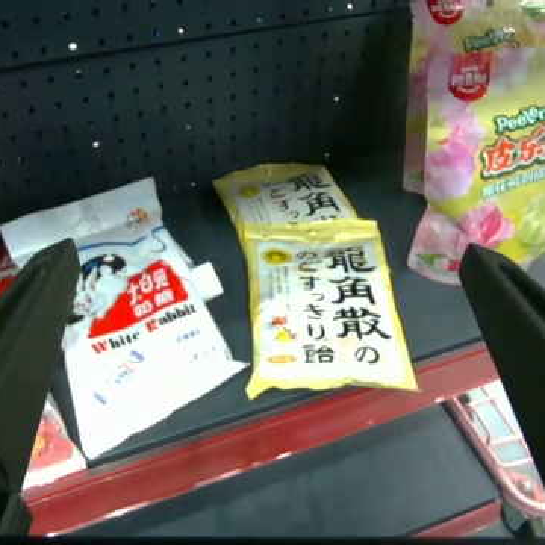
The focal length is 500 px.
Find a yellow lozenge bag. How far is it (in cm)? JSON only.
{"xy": [329, 338], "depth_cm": 39.9}
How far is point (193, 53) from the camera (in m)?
0.46
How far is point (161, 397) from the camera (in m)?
0.38
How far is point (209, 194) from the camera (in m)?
0.56
